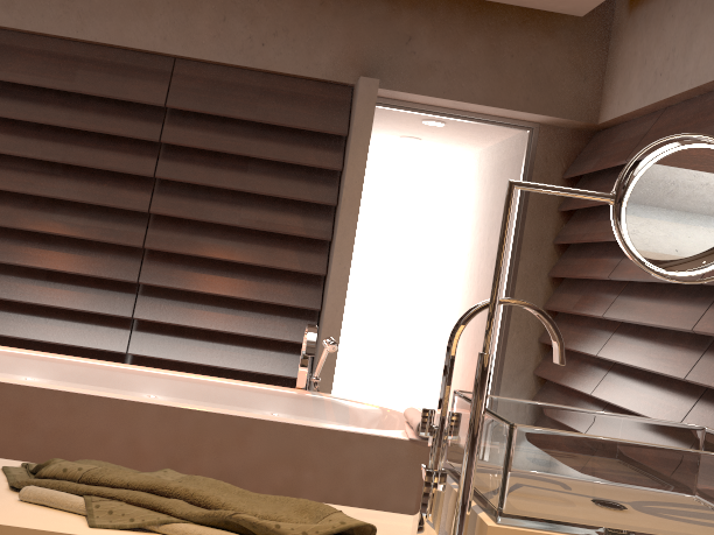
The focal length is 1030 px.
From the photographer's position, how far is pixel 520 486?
1.28m

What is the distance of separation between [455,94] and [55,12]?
86.4 inches

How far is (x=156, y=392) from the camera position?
383 centimetres

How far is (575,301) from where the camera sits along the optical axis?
5.53 metres

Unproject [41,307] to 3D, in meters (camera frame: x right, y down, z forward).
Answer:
(-1.68, 0.21, 5.44)

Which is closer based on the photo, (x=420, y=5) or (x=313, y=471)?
(x=313, y=471)

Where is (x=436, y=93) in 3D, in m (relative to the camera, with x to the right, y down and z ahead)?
(0.43, -0.95, 5.66)

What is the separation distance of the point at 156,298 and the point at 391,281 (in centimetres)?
134

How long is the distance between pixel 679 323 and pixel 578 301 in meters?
1.33

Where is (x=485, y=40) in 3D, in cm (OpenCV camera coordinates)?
(70, -124, 569)

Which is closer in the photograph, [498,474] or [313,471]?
[498,474]

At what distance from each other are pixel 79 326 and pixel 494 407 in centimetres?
417

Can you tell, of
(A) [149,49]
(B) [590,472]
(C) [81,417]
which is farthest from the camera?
(A) [149,49]

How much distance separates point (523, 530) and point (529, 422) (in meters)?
0.36

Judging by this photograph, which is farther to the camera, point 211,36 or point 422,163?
point 422,163

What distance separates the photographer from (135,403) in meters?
3.05

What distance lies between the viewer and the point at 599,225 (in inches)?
212

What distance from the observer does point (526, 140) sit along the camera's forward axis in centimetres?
601

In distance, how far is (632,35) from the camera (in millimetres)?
5422

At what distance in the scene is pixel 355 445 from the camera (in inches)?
123

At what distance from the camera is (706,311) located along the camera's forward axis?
4.04 metres

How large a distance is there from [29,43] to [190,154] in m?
1.05

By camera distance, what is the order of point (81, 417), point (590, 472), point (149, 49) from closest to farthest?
point (590, 472)
point (81, 417)
point (149, 49)
